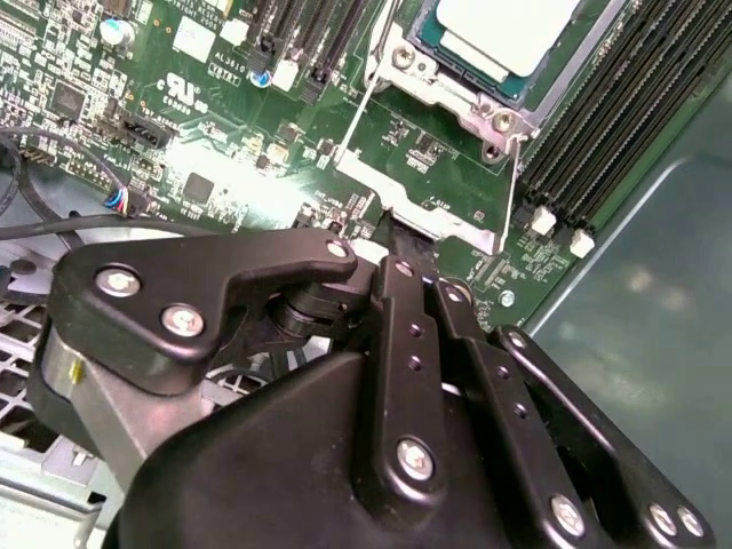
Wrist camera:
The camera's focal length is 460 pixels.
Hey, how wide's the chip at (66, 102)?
1.2 cm.
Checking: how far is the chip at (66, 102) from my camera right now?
17.7 cm.
